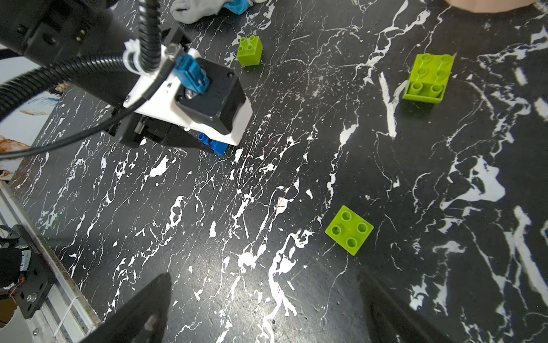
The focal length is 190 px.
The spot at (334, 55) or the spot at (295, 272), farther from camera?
the spot at (334, 55)
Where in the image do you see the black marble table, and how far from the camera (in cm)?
(266, 183), 25 cm
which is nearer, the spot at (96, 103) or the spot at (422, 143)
the spot at (422, 143)
